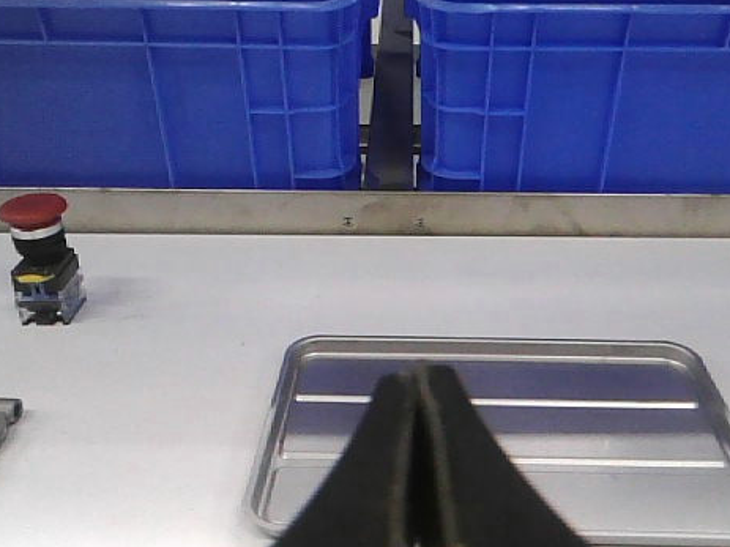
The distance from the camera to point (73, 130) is 0.585 meters.
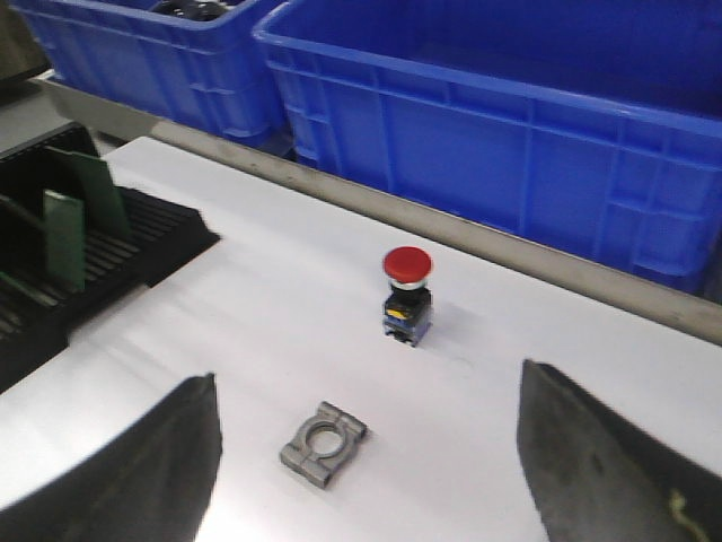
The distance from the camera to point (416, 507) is 0.356 meters.
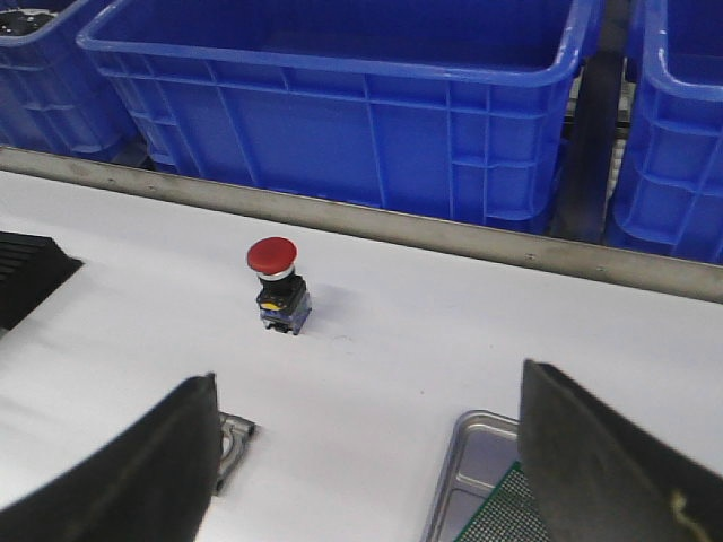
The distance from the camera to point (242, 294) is 0.499 meters.
